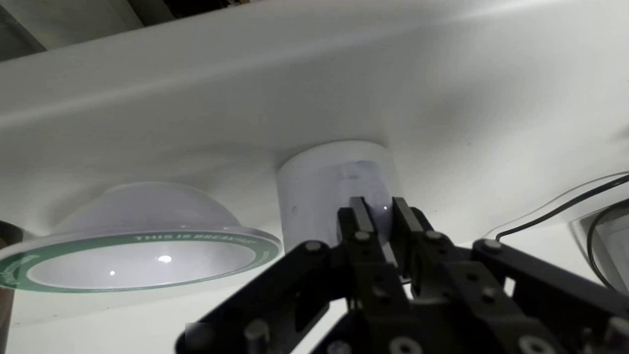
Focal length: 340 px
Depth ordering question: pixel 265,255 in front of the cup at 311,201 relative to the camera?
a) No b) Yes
a) No

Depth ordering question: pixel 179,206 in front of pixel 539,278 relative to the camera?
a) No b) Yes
a) No

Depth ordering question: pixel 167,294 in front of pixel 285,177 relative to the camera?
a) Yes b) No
b) No

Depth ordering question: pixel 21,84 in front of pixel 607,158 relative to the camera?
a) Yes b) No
a) Yes

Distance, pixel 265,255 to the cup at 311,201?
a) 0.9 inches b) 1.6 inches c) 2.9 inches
c) 2.9 inches

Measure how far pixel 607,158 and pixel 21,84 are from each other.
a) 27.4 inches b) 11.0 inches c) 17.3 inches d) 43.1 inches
c) 17.3 inches

